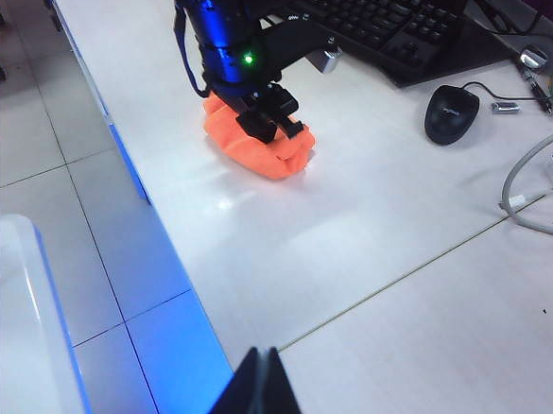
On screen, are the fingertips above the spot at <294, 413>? yes
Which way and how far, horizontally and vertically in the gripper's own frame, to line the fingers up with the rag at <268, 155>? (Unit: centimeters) left 3.6 cm, down 13.9 cm
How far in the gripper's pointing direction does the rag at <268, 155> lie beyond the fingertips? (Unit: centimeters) 36.1 cm
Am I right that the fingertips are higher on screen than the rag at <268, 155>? no
